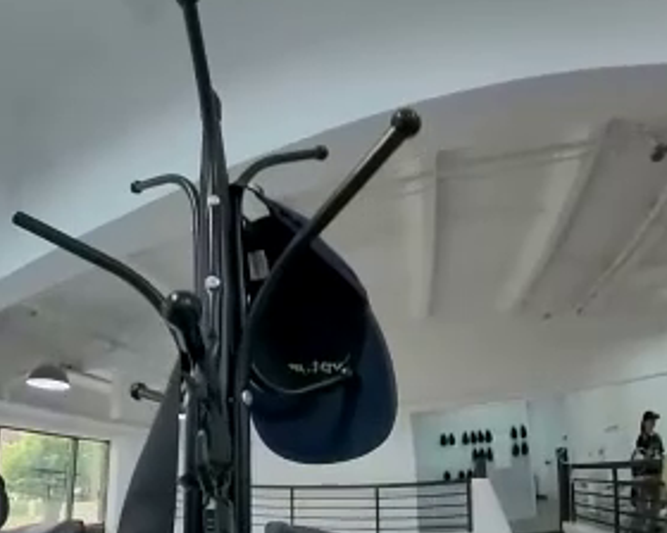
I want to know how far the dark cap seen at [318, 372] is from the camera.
The depth of the dark cap seen at [318, 372] is 36.4 cm.
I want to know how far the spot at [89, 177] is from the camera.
The depth of the spot at [89, 177] is 134.2 cm.
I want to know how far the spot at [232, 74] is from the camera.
The depth of the spot at [232, 74] is 136.2 cm.
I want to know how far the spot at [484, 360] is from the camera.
The depth of the spot at [484, 360] is 563.9 cm.
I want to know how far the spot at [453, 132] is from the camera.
The depth of the spot at [453, 132] is 111.7 cm.
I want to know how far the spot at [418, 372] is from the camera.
The depth of the spot at [418, 372] is 565.3 cm.
